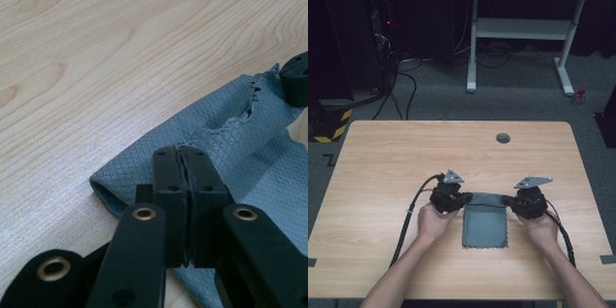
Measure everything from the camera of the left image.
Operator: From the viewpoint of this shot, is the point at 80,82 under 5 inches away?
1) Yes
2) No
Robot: 2
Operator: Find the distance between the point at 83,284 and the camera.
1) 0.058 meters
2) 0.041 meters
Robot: 1
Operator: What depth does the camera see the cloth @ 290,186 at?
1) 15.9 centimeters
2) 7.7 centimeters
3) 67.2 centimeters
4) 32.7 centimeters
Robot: 1
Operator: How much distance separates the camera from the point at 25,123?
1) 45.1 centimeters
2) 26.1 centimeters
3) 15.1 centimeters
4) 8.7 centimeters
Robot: 3
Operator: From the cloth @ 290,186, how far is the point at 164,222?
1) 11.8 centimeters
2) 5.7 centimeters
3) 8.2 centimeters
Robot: 1
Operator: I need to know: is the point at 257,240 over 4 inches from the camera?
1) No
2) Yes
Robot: 1
